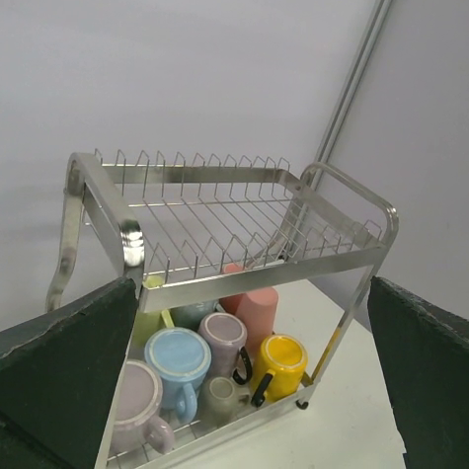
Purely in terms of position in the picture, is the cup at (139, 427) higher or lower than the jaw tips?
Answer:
lower
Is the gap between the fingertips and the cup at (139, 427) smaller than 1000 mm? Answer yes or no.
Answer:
yes
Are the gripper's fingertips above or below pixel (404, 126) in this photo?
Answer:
below
